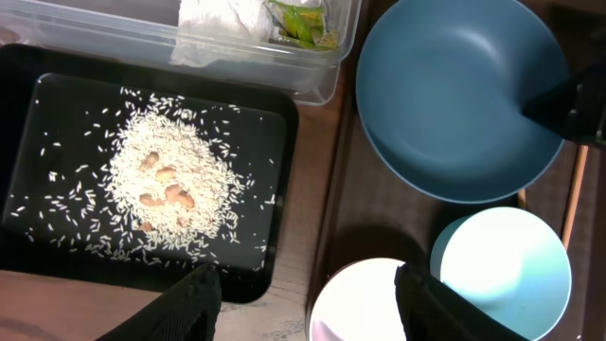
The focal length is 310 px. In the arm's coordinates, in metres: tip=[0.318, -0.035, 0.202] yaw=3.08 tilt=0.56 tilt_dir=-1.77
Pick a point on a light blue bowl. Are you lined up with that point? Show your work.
Light blue bowl: at (499, 259)
Going straight down, the gripper lands at: (284, 226)
Error right in the image ≈ 0.211 m
Error up in the image ≈ -0.030 m
Image right, in the arm's axes = (cos(yaw), sin(yaw)) = (cos(3.08), sin(3.08)) = (-0.998, 0.062)
Image up, in the arm's axes = (-sin(yaw), cos(yaw)) = (-0.062, -0.998)
Move = error right × image right + error up × image up = 0.211 × (-0.998, 0.062) + (-0.030) × (-0.062, -0.998) = (-0.209, 0.043) m
Goal = tip + move = (0.318, -0.035) + (-0.209, 0.043) = (0.109, 0.008) m
Distance to move = √((-0.209)² + 0.043²) = 0.213 m
Lined up (within 0.02 m)? 0.213 ≥ 0.02, so no
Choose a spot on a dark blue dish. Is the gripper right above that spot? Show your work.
Dark blue dish: at (461, 57)
Going straight down, the gripper lands at: (284, 226)
Error right in the image ≈ 0.184 m
Error up in the image ≈ 0.180 m
Image right, in the arm's axes = (cos(yaw), sin(yaw)) = (cos(3.08), sin(3.08)) = (-0.998, 0.062)
Image up, in the arm's axes = (-sin(yaw), cos(yaw)) = (-0.062, -0.998)
Move = error right × image right + error up × image up = 0.184 × (-0.998, 0.062) + 0.180 × (-0.062, -0.998) = (-0.195, -0.168) m
Goal = tip + move = (0.318, -0.035) + (-0.195, -0.168) = (0.123, -0.203) m
Distance to move = √((-0.195)² + (-0.168)²) = 0.257 m
Lined up (within 0.02 m)? 0.257 ≥ 0.02, so no
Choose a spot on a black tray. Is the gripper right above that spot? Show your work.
Black tray: at (58, 84)
Going straight down, the gripper lands at: (284, 226)
Error right in the image ≈ -0.227 m
Error up in the image ≈ 0.136 m
Image right, in the arm's axes = (cos(yaw), sin(yaw)) = (cos(3.08), sin(3.08)) = (-0.998, 0.062)
Image up, in the arm's axes = (-sin(yaw), cos(yaw)) = (-0.062, -0.998)
Move = error right × image right + error up × image up = -0.227 × (-0.998, 0.062) + 0.136 × (-0.062, -0.998) = (0.218, -0.150) m
Goal = tip + move = (0.318, -0.035) + (0.218, -0.150) = (0.536, -0.185) m
Distance to move = √(0.218² + (-0.150)²) = 0.265 m
Lined up (within 0.02 m)? 0.265 ≥ 0.02, so no
